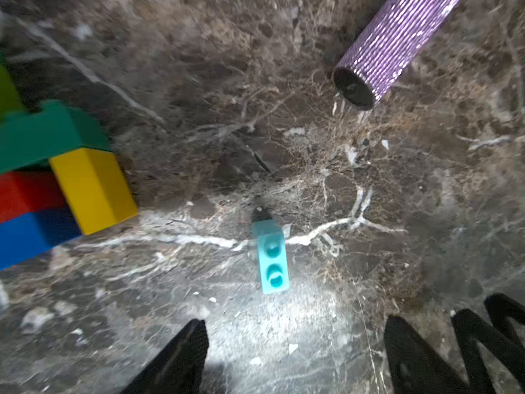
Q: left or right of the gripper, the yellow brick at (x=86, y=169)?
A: It's left for the yellow brick at (x=86, y=169).
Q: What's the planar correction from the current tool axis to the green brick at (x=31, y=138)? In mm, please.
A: In gripper coordinates, pointing the fingers straight at the green brick at (x=31, y=138) calls for a shift of 122 millimetres to the left and 58 millimetres up.
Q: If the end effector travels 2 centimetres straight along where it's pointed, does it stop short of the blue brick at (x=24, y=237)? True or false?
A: true
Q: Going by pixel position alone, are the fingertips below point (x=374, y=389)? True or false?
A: False.
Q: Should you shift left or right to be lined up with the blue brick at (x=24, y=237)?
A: Left.
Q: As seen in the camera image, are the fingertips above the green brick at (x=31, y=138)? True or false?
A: False.
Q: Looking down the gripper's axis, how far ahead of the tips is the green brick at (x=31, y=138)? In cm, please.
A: Approx. 4.9 centimetres.
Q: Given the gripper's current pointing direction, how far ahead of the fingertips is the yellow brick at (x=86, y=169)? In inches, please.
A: Approximately 1.9 inches.
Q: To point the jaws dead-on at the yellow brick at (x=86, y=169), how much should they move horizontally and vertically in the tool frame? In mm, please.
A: You'd move 101 millimetres to the left and 43 millimetres up.
